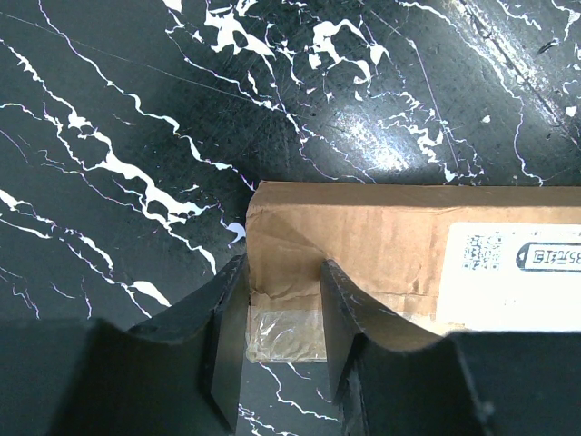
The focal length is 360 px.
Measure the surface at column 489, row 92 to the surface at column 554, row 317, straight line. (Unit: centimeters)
12.3cm.
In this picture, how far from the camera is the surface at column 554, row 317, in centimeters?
15.2cm.
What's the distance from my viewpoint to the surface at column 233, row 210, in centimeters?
21.2cm.
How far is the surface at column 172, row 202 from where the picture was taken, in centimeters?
21.0cm.
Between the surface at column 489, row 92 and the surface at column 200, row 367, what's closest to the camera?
The surface at column 200, row 367.
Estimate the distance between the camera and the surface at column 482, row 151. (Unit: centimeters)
20.6cm.
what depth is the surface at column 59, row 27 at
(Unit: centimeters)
18.6cm.
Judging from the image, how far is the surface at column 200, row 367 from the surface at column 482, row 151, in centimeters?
20.2cm.
